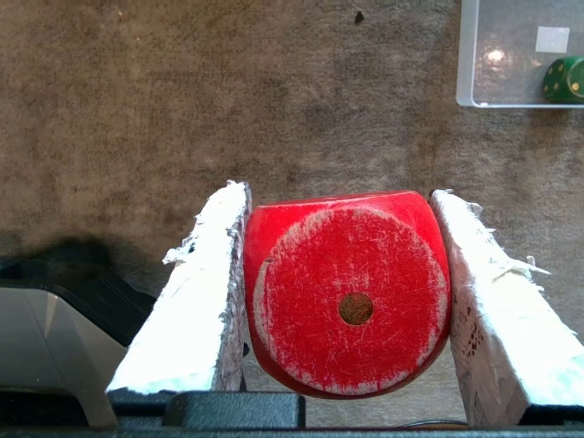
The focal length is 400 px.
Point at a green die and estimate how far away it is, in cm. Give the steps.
Position in the image: (572, 84)
Edges: (573, 56), (573, 103)
Size in the image = 103 − 56 = 47 px
Real size ≈ 5.4 cm
Depth = focal length × real size / size in the image = 400 × 5.4 / 47 = 46.0 cm
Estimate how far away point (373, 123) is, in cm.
53.3
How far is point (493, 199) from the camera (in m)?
0.550
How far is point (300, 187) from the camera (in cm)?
55.1
